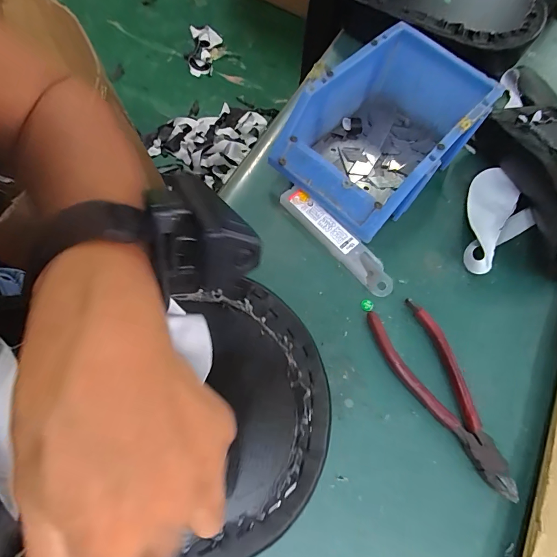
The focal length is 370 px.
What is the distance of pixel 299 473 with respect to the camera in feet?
0.695

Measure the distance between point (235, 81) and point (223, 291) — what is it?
1375 mm

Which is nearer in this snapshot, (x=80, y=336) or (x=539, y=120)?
(x=80, y=336)

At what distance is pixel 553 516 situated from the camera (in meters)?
0.248

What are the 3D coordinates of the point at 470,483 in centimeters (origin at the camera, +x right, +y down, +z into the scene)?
(13.8, 14.7, 26.3)

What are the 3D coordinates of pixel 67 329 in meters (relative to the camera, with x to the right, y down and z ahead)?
(-0.074, 0.018, 0.129)

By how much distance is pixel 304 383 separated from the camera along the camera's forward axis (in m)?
0.231

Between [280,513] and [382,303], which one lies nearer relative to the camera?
[280,513]

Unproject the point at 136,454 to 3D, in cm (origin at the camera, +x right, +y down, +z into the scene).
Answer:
(-4.9, 6.1, 12.6)

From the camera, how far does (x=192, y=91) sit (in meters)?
1.365

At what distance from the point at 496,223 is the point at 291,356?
0.814 ft

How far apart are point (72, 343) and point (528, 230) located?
1.312 ft

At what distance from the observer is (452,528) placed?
251mm

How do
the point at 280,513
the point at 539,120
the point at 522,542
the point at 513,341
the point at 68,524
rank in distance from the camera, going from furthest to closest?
the point at 539,120 > the point at 513,341 > the point at 522,542 > the point at 280,513 > the point at 68,524

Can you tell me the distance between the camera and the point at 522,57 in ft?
1.422

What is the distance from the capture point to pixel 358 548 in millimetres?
242

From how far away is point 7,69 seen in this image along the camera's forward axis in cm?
20.7

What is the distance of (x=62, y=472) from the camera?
12.1 cm

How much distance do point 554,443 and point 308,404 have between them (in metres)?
0.194

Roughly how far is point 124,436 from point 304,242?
23.6 centimetres

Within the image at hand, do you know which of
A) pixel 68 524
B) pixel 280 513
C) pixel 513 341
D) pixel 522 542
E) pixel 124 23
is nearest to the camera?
pixel 68 524

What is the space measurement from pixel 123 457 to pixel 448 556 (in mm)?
240

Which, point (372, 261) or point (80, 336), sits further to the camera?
point (372, 261)
